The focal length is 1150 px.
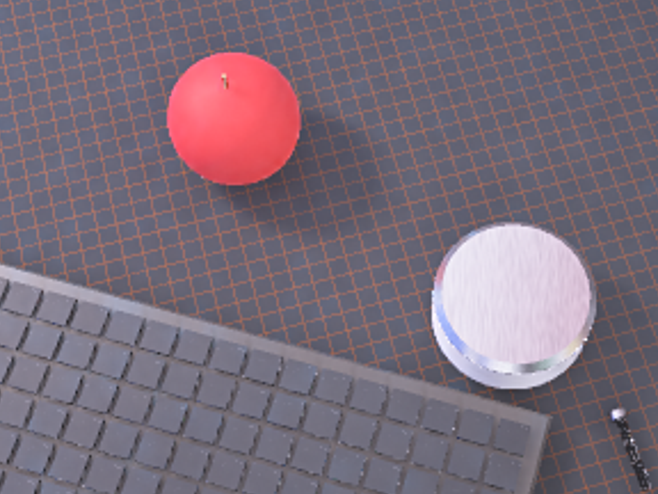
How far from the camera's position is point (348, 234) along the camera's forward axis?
2.109 feet

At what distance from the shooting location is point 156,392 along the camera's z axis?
1.956ft

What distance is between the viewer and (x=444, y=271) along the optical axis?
23.36 inches

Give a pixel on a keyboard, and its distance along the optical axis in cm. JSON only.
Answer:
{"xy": [188, 449], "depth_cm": 58.0}

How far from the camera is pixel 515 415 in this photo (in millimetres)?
581

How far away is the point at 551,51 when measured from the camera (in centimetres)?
68.6
